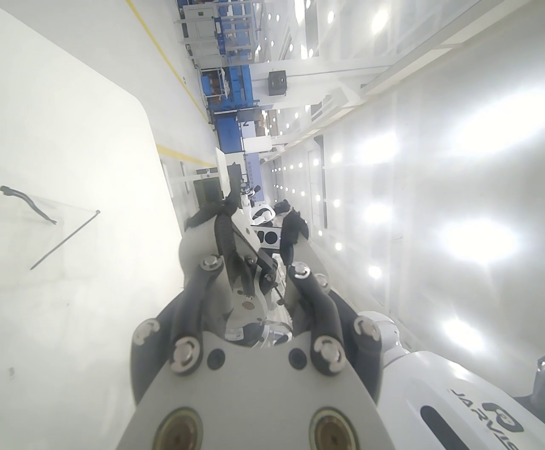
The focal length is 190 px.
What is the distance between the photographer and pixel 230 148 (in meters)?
6.957

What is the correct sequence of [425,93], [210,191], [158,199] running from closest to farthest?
[158,199] → [210,191] → [425,93]

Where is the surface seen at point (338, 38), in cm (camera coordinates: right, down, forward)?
(242.7, -590.1, 604.5)

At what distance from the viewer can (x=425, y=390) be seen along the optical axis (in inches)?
12.05

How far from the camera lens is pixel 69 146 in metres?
0.298

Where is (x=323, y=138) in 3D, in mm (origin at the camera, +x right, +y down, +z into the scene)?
(2698, -3706, 8289)

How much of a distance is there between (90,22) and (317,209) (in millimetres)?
7942

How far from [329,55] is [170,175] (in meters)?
7.186

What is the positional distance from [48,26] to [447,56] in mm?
7265

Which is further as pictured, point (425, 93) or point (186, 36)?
point (425, 93)

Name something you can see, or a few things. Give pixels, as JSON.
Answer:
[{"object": "thin straight dark zip tie", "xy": [63, 241]}, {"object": "bent black strip", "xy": [28, 199]}]

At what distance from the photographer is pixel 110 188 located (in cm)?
37.2

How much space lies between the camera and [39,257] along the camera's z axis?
231mm

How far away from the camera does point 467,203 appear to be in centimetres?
443.2

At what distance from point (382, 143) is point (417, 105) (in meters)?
1.179

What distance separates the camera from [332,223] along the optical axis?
824.6cm

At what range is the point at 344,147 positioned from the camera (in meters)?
7.361

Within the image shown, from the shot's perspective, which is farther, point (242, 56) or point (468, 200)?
point (242, 56)
